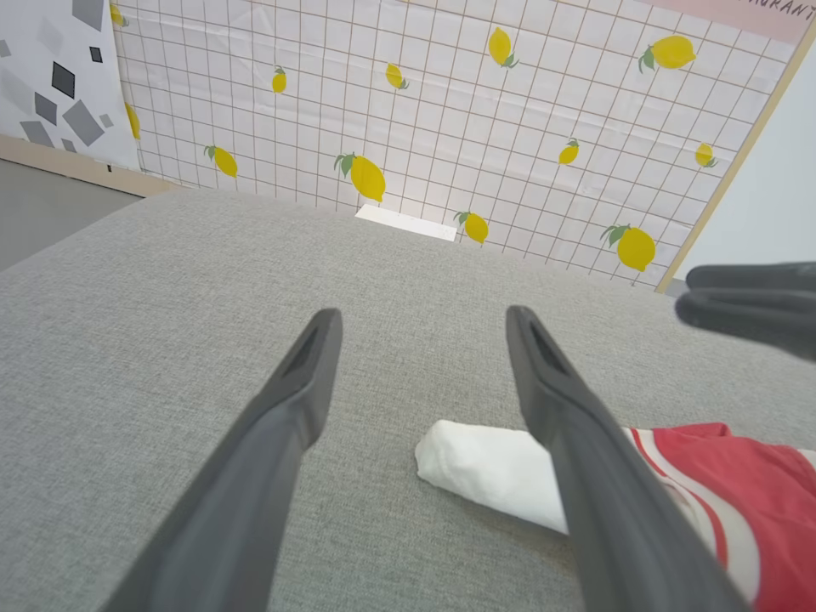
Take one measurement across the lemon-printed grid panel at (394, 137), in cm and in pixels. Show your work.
Actual span ≈ 125.6 cm
Opposite edges: (142, 131), (740, 146)
Span in pixels = √((740 - 142)² + (146 - 131)²) = 598 px
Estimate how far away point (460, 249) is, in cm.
40.1
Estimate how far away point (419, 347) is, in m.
0.270
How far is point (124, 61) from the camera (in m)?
0.882
